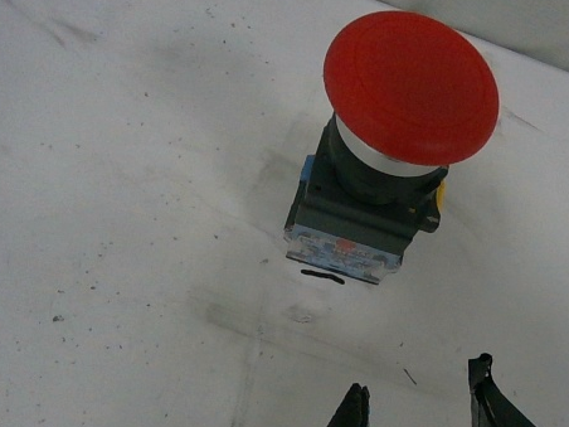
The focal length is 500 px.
The span of the red button seen at (x=411, y=85) from edge to edge is 1.5 in.
The z-distance from the camera to the red button seen at (x=411, y=85) is 4.0 in.
